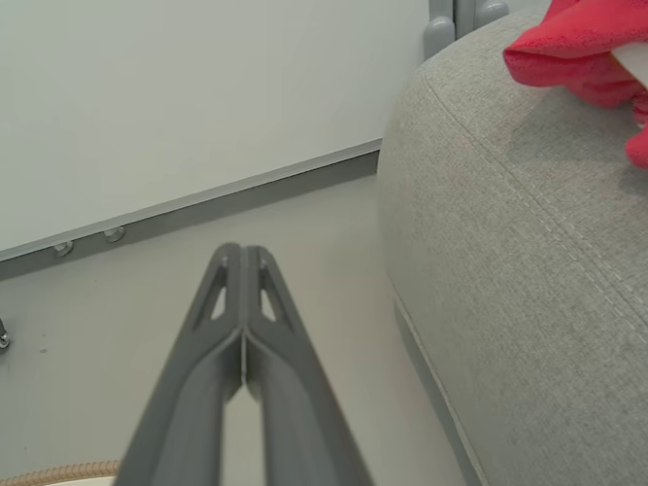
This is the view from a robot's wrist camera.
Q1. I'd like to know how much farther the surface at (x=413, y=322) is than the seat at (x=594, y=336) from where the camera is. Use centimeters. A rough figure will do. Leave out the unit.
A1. 21

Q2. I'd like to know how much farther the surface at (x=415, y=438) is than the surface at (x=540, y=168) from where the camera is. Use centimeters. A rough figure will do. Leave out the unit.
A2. 24

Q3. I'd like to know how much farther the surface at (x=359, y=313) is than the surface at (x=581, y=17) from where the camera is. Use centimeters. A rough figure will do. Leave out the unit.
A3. 41

